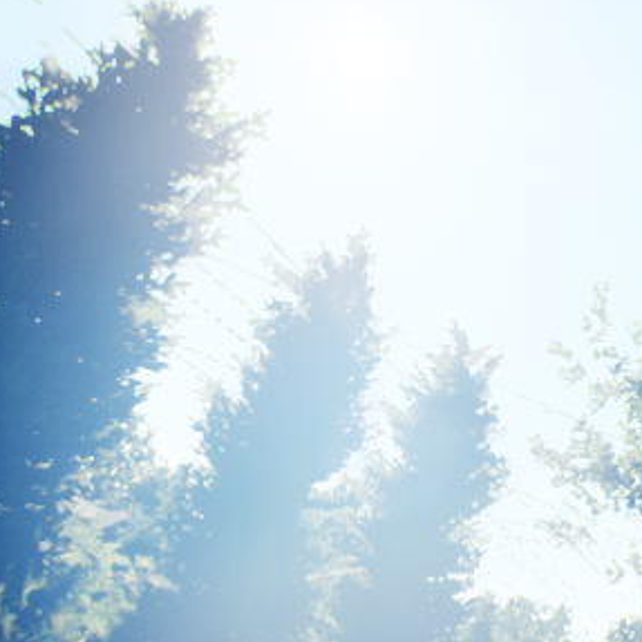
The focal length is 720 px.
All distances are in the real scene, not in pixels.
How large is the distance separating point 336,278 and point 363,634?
8.10m

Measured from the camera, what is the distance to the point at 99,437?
9.30m

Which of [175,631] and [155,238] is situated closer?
[155,238]

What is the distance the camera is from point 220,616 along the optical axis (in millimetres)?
12068

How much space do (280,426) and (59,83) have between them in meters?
6.33

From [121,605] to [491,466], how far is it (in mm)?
9741

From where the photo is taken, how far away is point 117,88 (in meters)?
10.5

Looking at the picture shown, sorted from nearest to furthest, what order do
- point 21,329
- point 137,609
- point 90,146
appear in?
point 21,329 < point 90,146 < point 137,609

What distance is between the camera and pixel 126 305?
9.71 meters

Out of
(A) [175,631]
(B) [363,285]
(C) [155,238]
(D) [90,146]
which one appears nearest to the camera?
(D) [90,146]

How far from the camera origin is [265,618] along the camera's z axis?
38.8ft

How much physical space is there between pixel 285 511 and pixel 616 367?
23389 mm

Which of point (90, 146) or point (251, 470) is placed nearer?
point (90, 146)

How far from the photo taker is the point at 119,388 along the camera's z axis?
9569 mm

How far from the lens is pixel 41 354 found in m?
8.91

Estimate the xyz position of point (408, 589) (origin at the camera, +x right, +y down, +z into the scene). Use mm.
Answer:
(2040, 6154, 15902)

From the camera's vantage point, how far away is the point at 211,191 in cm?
1043

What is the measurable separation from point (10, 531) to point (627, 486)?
30828 millimetres

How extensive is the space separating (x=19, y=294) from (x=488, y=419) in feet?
40.1

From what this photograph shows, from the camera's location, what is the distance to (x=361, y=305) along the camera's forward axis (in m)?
14.9

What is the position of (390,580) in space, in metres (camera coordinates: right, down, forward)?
(1.66, 6.05, 16.21)

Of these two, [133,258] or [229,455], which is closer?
[133,258]

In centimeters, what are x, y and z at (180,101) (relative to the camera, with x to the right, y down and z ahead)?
(-192, -305, 1048)
